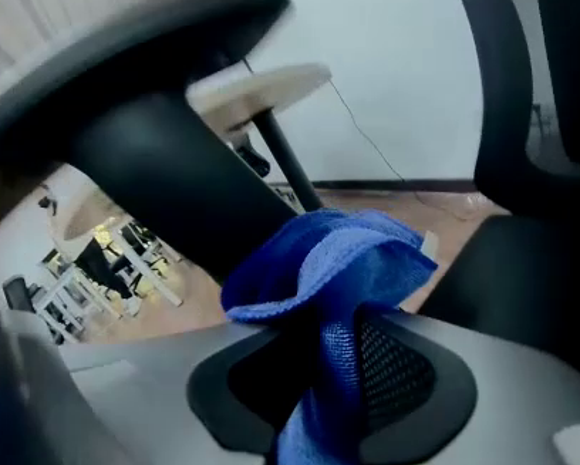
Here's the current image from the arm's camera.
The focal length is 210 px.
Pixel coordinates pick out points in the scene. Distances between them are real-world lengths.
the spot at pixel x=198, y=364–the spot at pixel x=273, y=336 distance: 0.029 m.
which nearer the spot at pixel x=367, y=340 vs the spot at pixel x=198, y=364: The spot at pixel x=198, y=364.
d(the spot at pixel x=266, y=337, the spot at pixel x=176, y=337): 0.033 m.
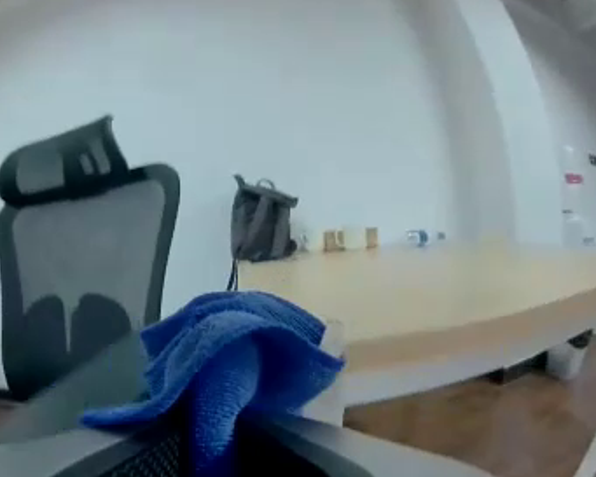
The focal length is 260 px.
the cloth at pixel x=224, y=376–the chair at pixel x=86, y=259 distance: 0.500 m.
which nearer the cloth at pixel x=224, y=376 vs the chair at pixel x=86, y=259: The cloth.
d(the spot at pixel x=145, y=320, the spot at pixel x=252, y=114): 0.931 m.
